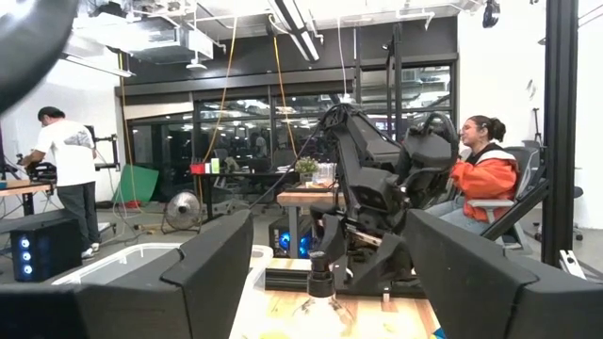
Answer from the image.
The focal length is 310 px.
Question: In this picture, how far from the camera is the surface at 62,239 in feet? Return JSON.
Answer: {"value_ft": 9.3}

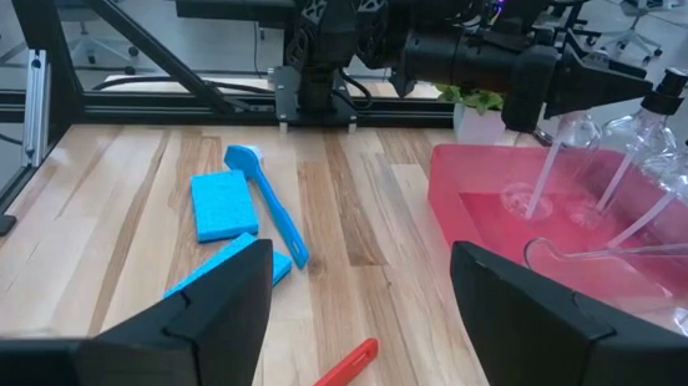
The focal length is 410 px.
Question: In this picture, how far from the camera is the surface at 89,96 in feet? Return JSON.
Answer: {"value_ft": 1.8}

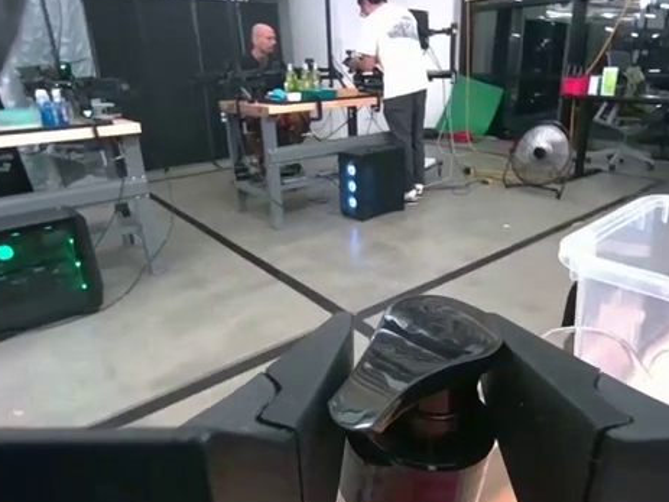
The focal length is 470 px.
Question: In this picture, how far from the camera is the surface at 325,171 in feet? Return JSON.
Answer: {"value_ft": 12.2}

